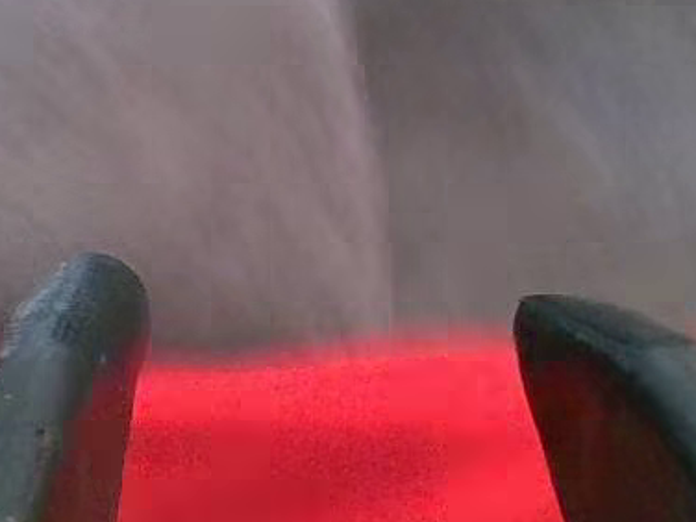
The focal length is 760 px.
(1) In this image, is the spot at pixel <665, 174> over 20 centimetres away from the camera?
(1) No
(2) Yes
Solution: (2) Yes
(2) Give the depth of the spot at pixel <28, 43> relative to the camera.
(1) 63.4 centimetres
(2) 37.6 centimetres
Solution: (2) 37.6 centimetres
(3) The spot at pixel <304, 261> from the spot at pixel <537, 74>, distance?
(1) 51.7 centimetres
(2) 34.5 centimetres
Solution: (2) 34.5 centimetres
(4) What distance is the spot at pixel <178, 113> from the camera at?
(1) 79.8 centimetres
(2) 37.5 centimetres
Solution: (2) 37.5 centimetres
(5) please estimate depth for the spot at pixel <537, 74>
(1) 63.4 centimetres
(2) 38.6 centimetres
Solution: (1) 63.4 centimetres
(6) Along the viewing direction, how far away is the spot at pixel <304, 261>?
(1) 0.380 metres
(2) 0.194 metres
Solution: (1) 0.380 metres
